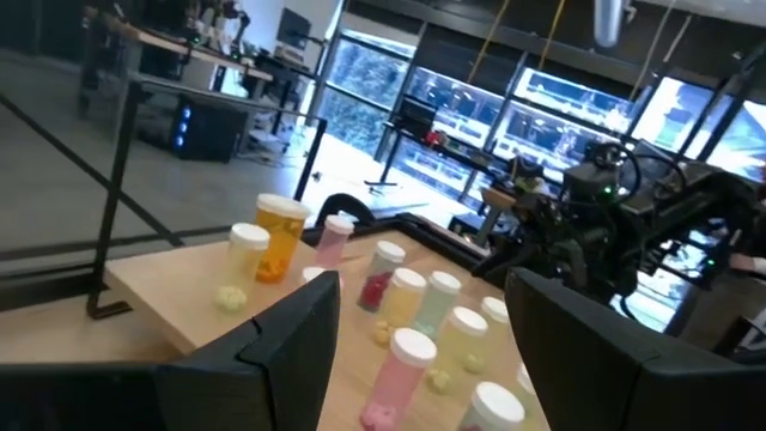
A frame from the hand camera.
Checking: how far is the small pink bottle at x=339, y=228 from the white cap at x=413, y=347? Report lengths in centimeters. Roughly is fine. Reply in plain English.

The small pink bottle at x=339, y=228 and the white cap at x=413, y=347 are 17 cm apart.

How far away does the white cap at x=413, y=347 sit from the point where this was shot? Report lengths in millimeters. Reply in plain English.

The z-distance from the camera to the white cap at x=413, y=347 is 217 mm.

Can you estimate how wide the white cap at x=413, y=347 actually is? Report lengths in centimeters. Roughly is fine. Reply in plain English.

From the image, the width of the white cap at x=413, y=347 is estimated at 3 cm.

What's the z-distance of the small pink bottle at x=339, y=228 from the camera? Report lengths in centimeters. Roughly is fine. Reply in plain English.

Looking through the camera, the small pink bottle at x=339, y=228 is about 36 cm away.

